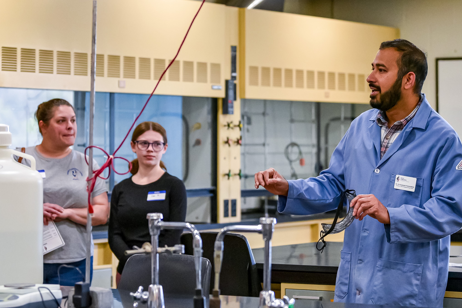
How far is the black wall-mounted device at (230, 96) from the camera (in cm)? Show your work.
Edges: (230, 79), (229, 114)
Real size ≈ 23.9 cm
Apparent size = √((230 - 229)² + (114 - 79)²) = 35 px
Focal length ≈ 1360 px
Depth = focal length · real size / apparent size = 1360 · 23.9 / 35 = 928.7 cm
